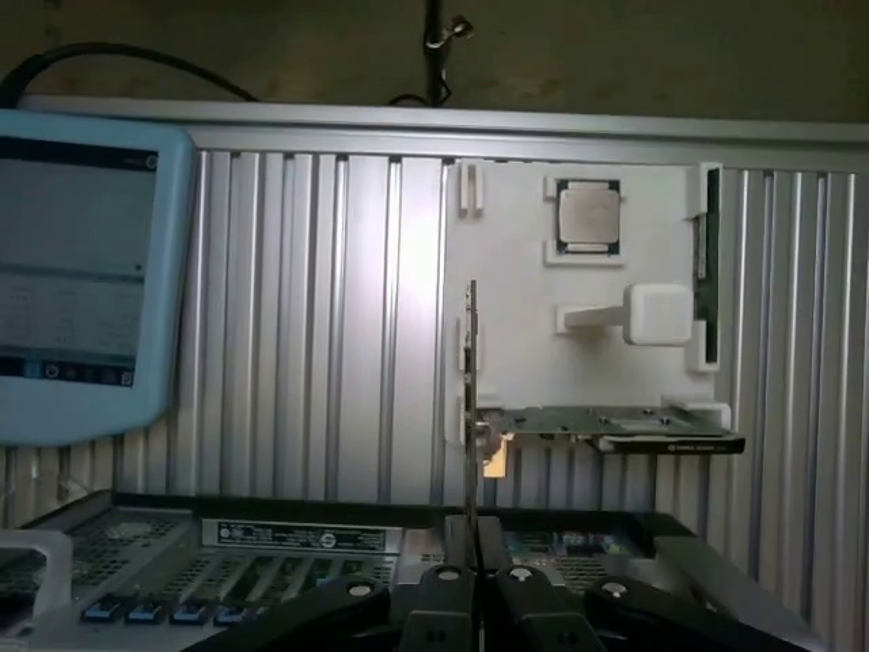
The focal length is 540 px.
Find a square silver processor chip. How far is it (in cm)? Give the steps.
Position in the image: (589, 204)
Edge pixels: (589, 182), (589, 250)
Apparent span = 250 − 182 = 68 px
Real span ≈ 4.8 cm
Distance = focal length × real span ÷ apparent span = 540 × 4.8 ÷ 68 = 38.1 cm
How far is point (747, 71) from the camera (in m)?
1.26
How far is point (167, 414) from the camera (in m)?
0.39
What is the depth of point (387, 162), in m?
0.40
